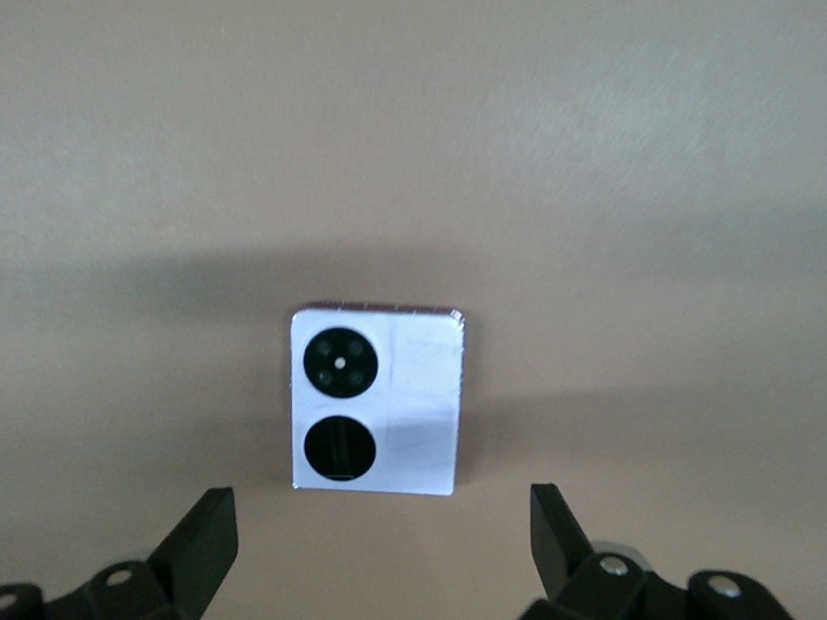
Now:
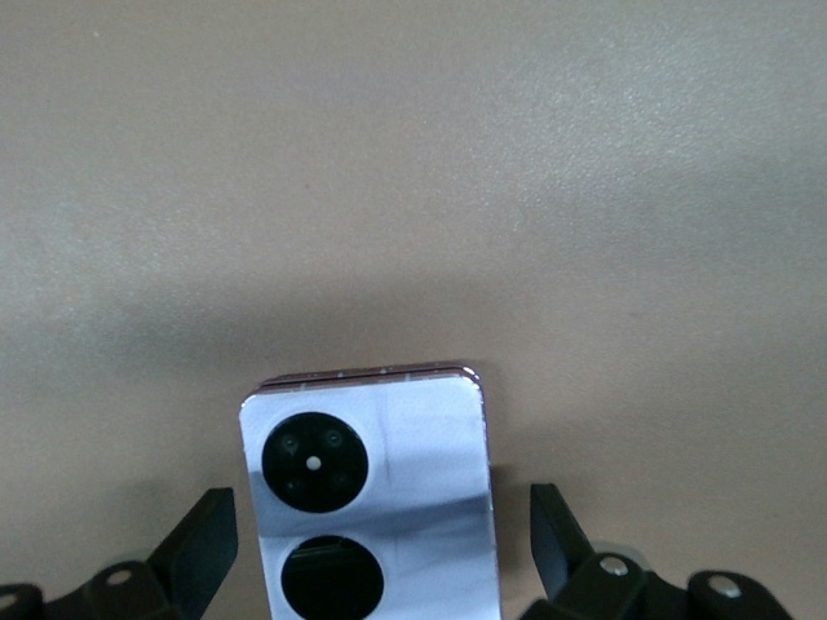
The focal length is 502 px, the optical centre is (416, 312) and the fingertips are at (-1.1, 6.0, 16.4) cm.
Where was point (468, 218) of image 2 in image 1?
[473, 207]
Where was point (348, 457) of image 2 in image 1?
[364, 362]
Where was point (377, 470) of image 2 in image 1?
[383, 374]
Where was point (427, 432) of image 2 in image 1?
[422, 352]
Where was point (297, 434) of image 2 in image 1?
[331, 341]
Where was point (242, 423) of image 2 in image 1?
[292, 328]
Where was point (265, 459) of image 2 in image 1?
[306, 355]
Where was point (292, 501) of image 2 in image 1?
[321, 387]
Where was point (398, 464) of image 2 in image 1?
[398, 372]
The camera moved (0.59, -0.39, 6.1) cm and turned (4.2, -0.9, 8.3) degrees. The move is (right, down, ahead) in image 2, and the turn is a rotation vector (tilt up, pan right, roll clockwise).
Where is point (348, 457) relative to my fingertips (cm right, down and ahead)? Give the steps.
In image 1: (364, 362)
Lens distortion: small
With the camera's turn undone = (364, 362) rotated by (-4.2, 0.9, -8.3) degrees = (382, 406)
Shift in y = 406 - 457 = -51 px
Pixels from centre = 406 - 312 = 94 px
Depth = (focal length × move down - pixels from centre × move ahead) / shift = (502 × (-0.39) - 94 × 6.1) / (-51) = (-195.78 - 573.4) / (-51) = -769.18 / (-51) = 15.1 cm
Right of the camera = (x - centre x) × depth / focal length = (348 - 416) × 15.1 / 502 = -2.0 cm
Down from the camera = (y - centre y) × depth / focal length = (457 - 312) × 15.1 / 502 = 4.4 cm
From the fingertips = (right, down, depth) - fingertips = (-2.0, 4.4, 15.1) - (-1.1, 6.0, 16.4) = (-0.9, -1.6, -1.3) cm
Between the fingers? maybe
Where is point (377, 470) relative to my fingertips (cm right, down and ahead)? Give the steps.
In image 1: (383, 374)
Lens distortion: small
With the camera's turn undone = (383, 374) rotated by (-4.2, 0.9, -8.3) degrees = (403, 415)
Shift in y = 415 - 470 = -55 px
Pixels from centre = 415 - 312 = 103 px
Depth = (focal length × move down - pixels from centre × move ahead) / shift = (502 × (-0.39) - 103 × 6.1) / (-55) = (-195.78 - 628.3) / (-55) = -824.08 / (-55) = 15.0 cm
Right of the camera = (x - centre x) × depth / focal length = (377 - 416) × 15.0 / 502 = -1.2 cm
Down from the camera = (y - centre y) × depth / focal length = (470 - 312) × 15.0 / 502 = 4.7 cm
From the fingertips = (right, down, depth) - fingertips = (-1.2, 4.7, 15.0) - (-1.1, 6.0, 16.4) = (-0.1, -1.3, -1.4) cm
Between the fingers? maybe
